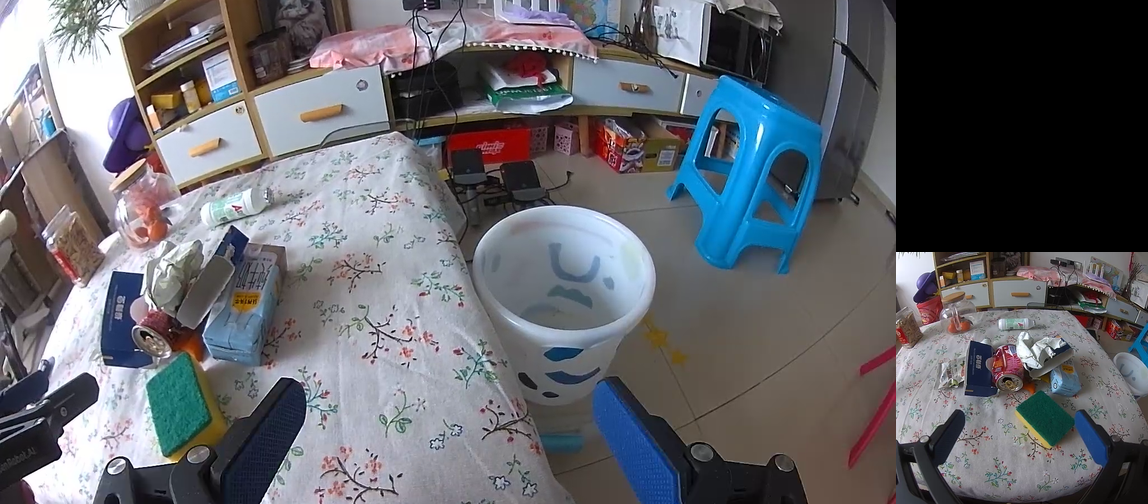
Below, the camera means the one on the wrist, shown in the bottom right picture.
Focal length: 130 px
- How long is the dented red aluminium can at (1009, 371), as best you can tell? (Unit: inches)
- Around 3.6 inches, longest side.
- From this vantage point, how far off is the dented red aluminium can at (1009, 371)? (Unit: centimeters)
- Its depth is about 22.2 centimeters.
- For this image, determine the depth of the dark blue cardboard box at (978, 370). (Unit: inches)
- It's roughly 8.9 inches from the lens.
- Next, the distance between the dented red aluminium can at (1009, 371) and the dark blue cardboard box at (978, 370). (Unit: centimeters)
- About 5.5 centimeters apart.
